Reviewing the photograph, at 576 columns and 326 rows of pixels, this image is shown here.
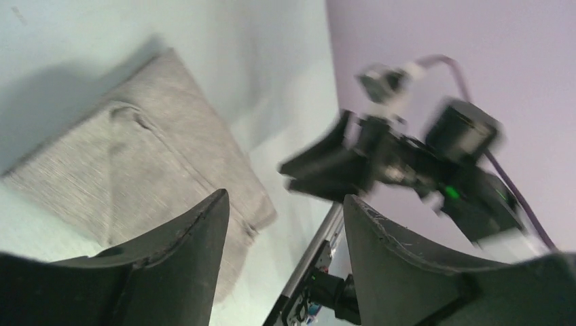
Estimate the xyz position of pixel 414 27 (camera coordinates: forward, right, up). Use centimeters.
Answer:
(53.1, 23.0, 25.1)

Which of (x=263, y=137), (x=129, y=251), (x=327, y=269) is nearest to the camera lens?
(x=129, y=251)

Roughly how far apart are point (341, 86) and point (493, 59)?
0.939ft

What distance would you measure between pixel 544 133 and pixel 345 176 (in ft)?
1.51

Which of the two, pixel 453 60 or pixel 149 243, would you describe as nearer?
pixel 149 243

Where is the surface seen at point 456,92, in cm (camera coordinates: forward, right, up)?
(55.8, 32.1, 13.9)

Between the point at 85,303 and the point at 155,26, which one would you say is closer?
the point at 85,303

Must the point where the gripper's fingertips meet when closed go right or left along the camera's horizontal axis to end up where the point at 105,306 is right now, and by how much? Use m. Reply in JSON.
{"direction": "left", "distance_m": 0.033}

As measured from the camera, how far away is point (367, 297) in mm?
105

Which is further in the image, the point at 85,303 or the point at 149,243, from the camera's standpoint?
the point at 149,243

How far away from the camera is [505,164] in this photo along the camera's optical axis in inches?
23.08

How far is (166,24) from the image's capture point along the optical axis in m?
0.26

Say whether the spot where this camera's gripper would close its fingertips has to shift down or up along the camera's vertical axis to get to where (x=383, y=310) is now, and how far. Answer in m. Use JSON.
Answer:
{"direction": "down", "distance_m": 0.026}

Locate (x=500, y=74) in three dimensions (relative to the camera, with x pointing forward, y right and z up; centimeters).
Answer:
(50.8, 37.2, 15.8)

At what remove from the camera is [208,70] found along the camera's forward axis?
1.020 feet

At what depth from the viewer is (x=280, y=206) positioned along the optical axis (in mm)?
476

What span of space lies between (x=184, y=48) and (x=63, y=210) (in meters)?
0.17

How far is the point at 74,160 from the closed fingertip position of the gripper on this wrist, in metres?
0.16

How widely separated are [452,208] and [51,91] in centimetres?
38.9

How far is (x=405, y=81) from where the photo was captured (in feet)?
1.08

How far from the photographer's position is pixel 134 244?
81 millimetres

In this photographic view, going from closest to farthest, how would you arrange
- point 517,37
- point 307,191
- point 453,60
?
point 307,191 < point 517,37 < point 453,60

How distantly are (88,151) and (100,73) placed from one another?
0.06 meters

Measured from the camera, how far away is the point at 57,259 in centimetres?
20.8

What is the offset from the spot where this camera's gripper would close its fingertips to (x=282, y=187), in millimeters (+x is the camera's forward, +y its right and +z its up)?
(325, -9, -20)

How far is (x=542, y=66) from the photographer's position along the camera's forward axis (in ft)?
1.56

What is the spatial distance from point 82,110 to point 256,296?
350mm
